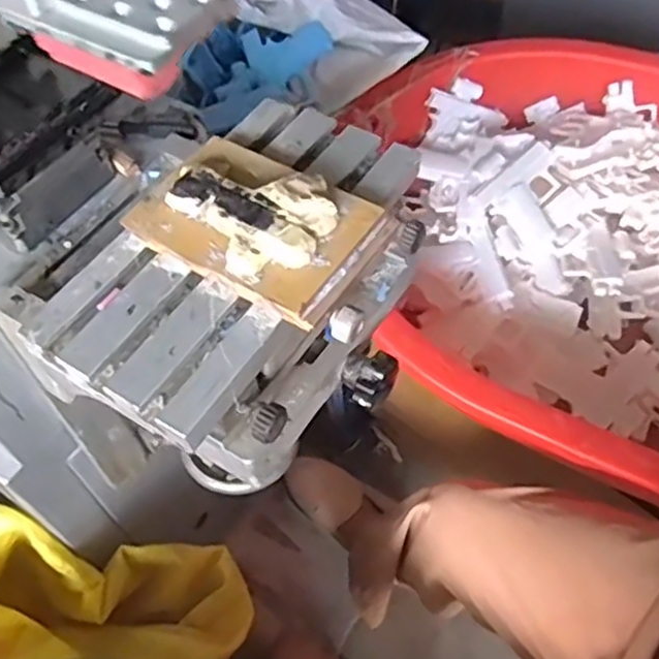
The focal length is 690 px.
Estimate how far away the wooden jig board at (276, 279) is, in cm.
39.8
